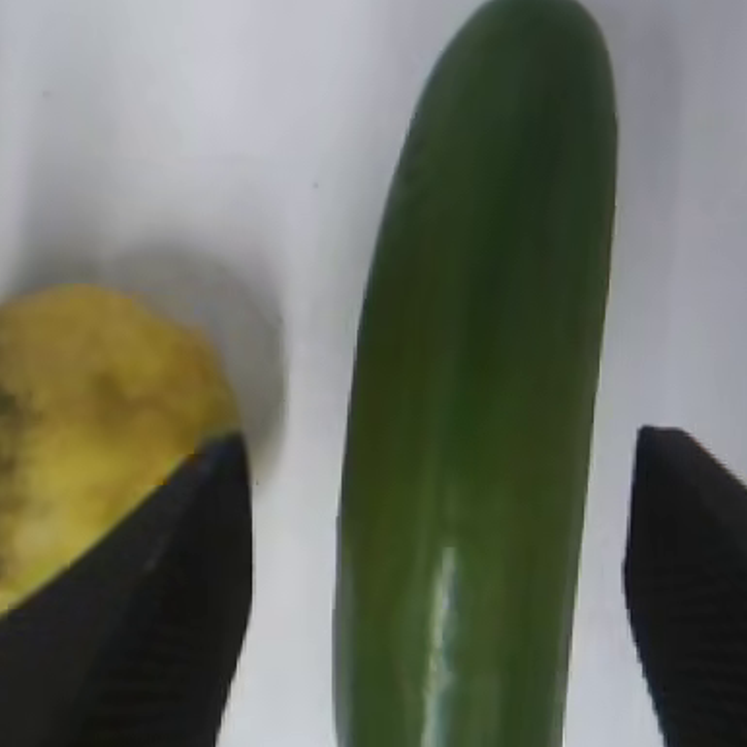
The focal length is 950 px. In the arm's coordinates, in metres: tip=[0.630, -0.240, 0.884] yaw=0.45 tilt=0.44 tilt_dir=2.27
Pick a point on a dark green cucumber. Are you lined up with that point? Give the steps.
Dark green cucumber: pixel (478, 350)
Going straight down, the gripper lands at: (463, 437)
Gap right in the image ≈ 0.003 m
Gap up in the image ≈ 0.015 m
Image right, in the arm's axes = (cos(yaw), sin(yaw)) = (cos(0.45), sin(0.45)) = (0.900, 0.435)
Image up, in the arm's axes = (-sin(yaw), cos(yaw)) = (-0.435, 0.900)
Move = gap right × image right + gap up × image up = 0.003 × (0.900, 0.435) + 0.015 × (-0.435, 0.900) = (-0.004, 0.015) m
Target = tip + move = (0.630, -0.240) + (-0.004, 0.015) = (0.626, -0.225) m
Distance to move = √((-0.004)² + 0.015²) = 0.016 m
Lined up (within 0.02 m)? 0.016 < 0.02, so yes
